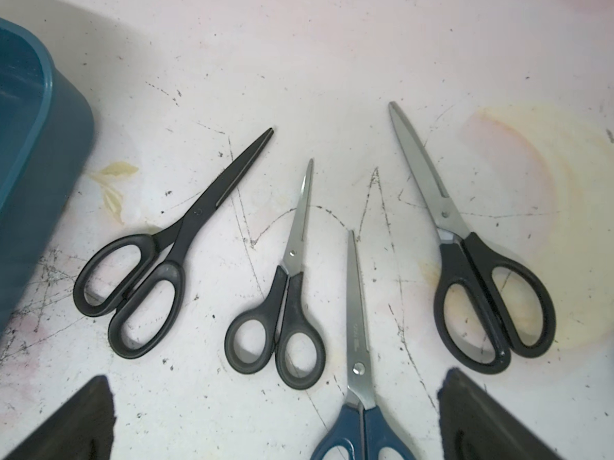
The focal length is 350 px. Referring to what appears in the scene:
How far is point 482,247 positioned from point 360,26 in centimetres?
17.0

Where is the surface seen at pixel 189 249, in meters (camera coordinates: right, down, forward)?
(-0.084, 0.012, 0.239)

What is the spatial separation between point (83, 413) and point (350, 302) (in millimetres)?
172

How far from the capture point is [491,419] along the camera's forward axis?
0.083 metres

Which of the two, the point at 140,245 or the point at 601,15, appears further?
the point at 601,15

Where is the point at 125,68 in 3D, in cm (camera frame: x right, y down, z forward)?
(-14.6, -12.0, 25.2)

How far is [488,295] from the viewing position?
22.9cm

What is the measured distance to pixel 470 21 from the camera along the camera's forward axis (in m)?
0.257

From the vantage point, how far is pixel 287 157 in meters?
0.246

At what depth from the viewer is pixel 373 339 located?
9.24 inches

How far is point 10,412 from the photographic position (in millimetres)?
227

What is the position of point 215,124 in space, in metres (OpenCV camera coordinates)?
(-0.069, -0.074, 0.248)

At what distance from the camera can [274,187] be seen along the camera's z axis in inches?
9.61

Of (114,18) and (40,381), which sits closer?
(40,381)

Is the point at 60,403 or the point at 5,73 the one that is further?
the point at 5,73

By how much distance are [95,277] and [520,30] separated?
0.349 meters

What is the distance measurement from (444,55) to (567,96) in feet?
0.280

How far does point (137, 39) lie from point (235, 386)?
255 mm

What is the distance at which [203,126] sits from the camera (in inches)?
9.77

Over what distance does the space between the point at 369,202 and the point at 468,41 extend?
134 mm

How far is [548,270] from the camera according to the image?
239mm
